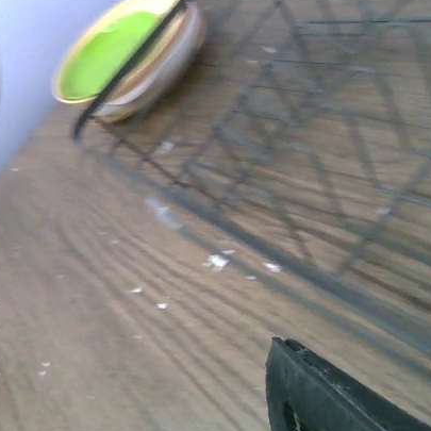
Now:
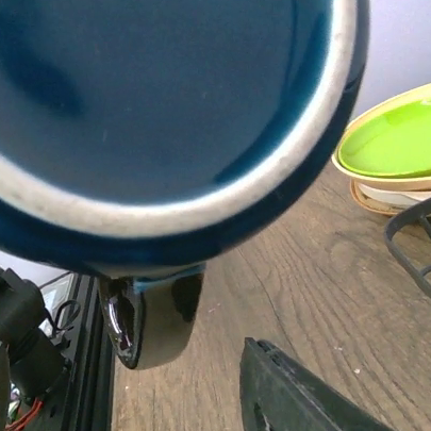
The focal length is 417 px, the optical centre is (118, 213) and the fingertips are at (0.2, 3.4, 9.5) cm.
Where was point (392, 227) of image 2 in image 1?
[78, 122]
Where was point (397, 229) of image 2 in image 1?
[82, 122]
